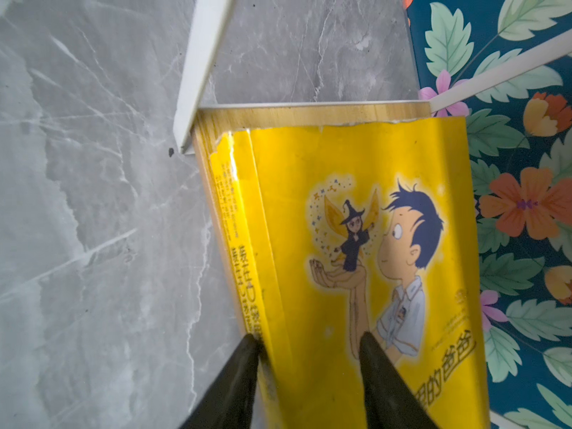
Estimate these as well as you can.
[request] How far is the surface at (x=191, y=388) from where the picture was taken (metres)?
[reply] Looks like 0.140 m.
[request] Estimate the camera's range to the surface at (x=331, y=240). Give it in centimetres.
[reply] That's 10.5 cm.
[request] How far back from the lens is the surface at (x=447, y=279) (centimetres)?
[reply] It's about 14.0 cm away.
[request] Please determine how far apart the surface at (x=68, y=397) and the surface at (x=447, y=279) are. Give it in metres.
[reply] Straight line: 0.198 m.
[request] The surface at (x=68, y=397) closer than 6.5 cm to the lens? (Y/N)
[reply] N
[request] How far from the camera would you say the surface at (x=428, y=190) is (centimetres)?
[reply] I'd say 13.0 cm.
